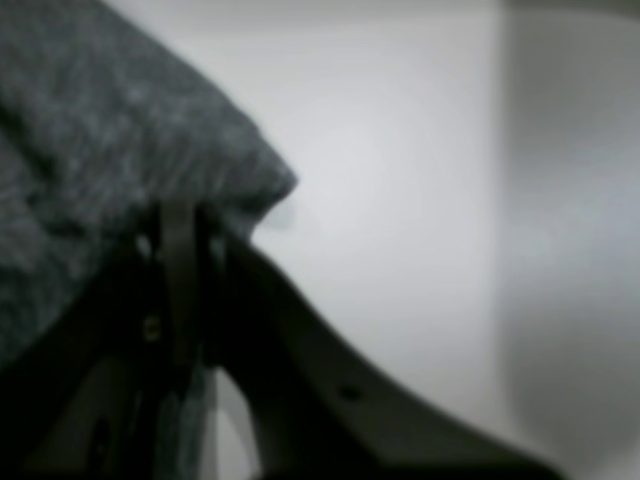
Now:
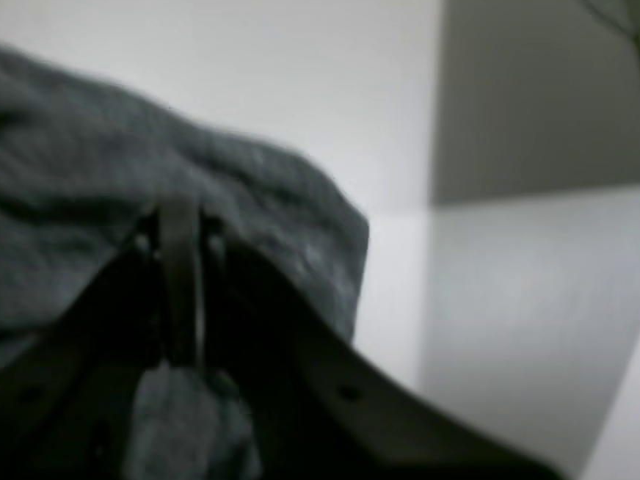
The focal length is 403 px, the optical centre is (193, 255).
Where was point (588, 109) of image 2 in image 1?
out of view
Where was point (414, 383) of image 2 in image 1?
[523, 228]
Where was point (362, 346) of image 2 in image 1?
[454, 176]
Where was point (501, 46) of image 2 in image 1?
out of view
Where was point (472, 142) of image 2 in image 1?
out of view
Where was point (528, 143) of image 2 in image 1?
out of view
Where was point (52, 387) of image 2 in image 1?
on the gripper
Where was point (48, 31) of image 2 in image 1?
out of view
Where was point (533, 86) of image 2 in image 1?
out of view
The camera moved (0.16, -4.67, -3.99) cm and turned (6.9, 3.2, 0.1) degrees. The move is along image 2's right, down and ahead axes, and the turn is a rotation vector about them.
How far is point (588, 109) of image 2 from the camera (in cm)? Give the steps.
In image 1: out of view, so can't triangulate
Estimated depth ≈ 22.5 cm
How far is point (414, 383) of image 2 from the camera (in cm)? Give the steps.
In image 1: (523, 228)
Lens distortion: small
Without the rotation = (523, 228) rotated by (-6.9, -3.2, -0.1) degrees = (487, 276)
Shift in y = 276 - 383 = -107 px
Pixels from centre = 276 - 255 = 21 px
Depth = (focal length · move down - pixels from centre · move ahead) / shift = (403 · (-4.67) - 21 · (-3.99)) / (-107) = (-1882.01 - (-83.79)) / (-107) = -1798.22 / (-107) = 16.8 cm
